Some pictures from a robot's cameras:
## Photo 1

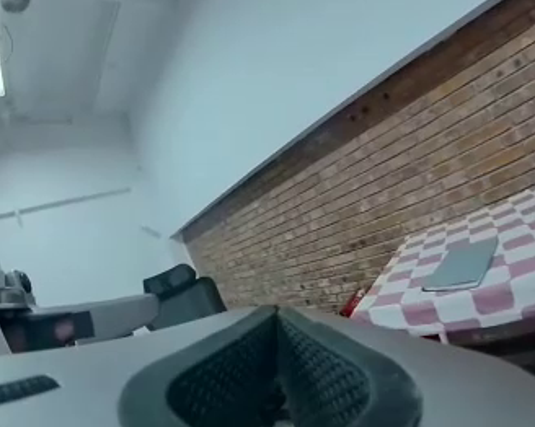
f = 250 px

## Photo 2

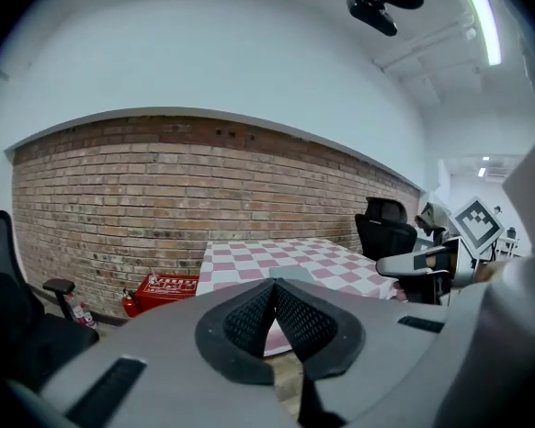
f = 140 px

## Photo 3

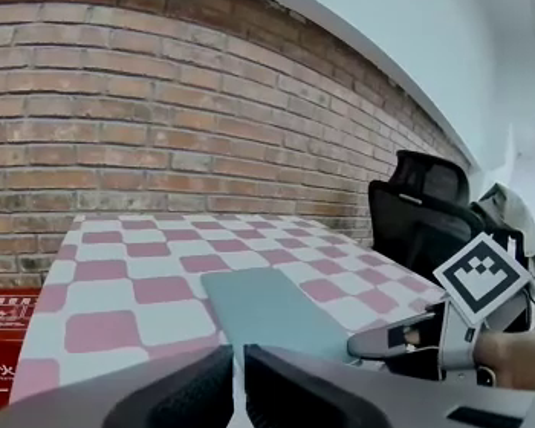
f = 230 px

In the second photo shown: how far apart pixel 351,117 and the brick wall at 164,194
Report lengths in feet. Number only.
4.4
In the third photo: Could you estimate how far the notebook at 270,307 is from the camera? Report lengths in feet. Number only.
1.0
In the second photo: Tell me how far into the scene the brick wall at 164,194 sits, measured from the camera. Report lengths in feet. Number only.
2.1
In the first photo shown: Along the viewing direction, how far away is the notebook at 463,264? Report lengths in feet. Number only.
1.7
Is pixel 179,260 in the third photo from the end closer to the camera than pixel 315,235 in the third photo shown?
Nope.
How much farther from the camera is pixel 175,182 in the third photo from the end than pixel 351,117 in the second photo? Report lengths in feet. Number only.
4.6
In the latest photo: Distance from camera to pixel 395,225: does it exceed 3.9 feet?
Nope.
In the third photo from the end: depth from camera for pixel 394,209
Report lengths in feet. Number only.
3.5
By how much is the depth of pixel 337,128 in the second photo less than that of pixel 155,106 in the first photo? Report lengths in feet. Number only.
4.6
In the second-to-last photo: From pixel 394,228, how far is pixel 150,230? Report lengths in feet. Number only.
4.7
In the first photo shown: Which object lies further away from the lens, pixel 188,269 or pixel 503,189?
pixel 188,269
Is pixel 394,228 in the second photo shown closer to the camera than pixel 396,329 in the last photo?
Nope.
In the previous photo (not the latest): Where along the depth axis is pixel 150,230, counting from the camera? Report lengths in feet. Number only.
2.1
